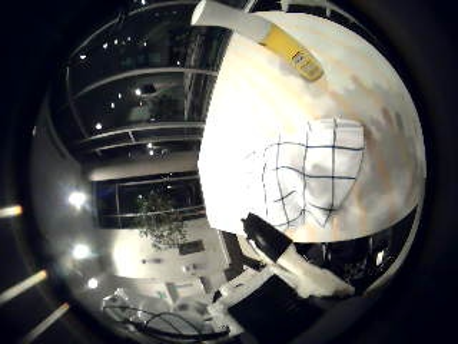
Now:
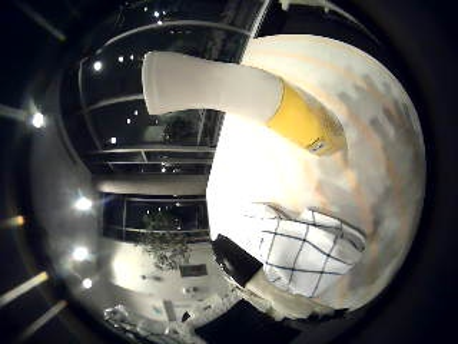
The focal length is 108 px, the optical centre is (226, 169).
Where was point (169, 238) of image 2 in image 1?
[165, 217]
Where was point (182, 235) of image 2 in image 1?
[177, 213]
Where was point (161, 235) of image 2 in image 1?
[156, 216]
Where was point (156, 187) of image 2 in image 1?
[146, 168]
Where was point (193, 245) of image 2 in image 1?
[189, 222]
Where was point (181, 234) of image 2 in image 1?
[175, 212]
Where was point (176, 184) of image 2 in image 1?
[166, 162]
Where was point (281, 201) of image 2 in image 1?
[277, 132]
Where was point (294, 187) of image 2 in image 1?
[288, 115]
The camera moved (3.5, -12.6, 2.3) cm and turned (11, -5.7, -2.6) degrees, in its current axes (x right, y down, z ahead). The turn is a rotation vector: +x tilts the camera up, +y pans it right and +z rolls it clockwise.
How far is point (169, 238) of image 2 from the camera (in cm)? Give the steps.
Match in image 1: (165, 217)
Lens distortion: too large to triangulate
Estimated depth ~ 191.5 cm
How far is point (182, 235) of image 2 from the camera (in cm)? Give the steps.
Match in image 1: (177, 213)
Lens distortion: too large to triangulate
Estimated depth ~ 207.7 cm
